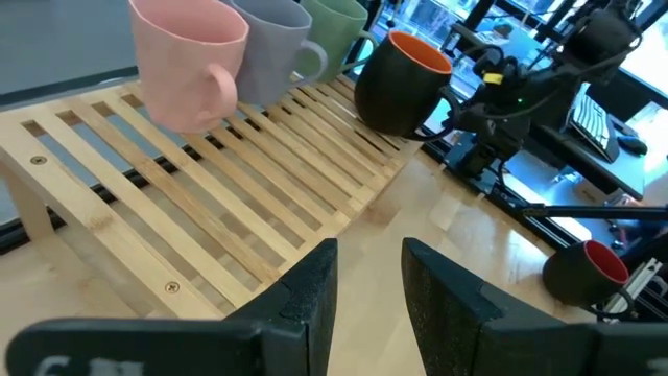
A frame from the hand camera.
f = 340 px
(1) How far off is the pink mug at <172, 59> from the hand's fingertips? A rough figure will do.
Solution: approx. 229mm
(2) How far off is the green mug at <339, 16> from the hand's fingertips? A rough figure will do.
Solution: approx. 371mm
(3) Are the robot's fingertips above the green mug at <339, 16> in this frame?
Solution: no
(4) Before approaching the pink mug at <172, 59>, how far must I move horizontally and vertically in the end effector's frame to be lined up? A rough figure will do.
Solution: left by 135mm, then up by 63mm
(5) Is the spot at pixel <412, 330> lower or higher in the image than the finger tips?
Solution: lower
